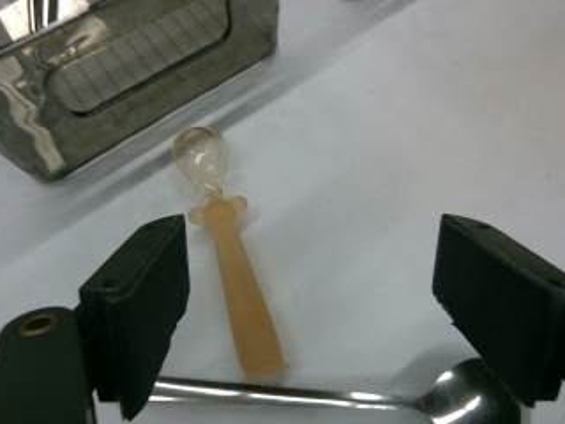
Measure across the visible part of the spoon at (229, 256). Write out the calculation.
Real span ≈ 12.3 cm
Opposite edges: (196, 128), (260, 376)
Apparent span = sqrt((260 - 196)^2 + (376 - 128)^2) = 256 px
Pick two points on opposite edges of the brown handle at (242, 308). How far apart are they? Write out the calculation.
Real span ≈ 7.7 cm
Opposite edges: (215, 199), (259, 376)
Apparent span = sqrt((259 - 215)^2 + (376 - 199)^2) = 182 px
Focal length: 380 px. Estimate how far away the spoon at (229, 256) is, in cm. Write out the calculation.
Distance from the camera = focal length * real span / apparent span = 380 * 12.3 / 256 = 18.3 cm
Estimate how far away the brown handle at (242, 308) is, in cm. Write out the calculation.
Distance from the camera = focal length * real span / apparent span = 380 * 7.7 / 182 = 16.1 cm
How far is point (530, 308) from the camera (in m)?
0.069
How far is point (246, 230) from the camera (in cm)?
18.4
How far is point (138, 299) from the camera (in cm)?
6.8
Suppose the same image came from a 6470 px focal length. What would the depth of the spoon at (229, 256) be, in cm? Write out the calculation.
Distance from the camera = focal length * real span / apparent span = 6470 * 12.3 / 256 = 310.9 cm
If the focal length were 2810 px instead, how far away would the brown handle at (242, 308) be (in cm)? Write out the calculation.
Distance from the camera = focal length * real span / apparent span = 2810 * 7.7 / 182 = 118.9 cm
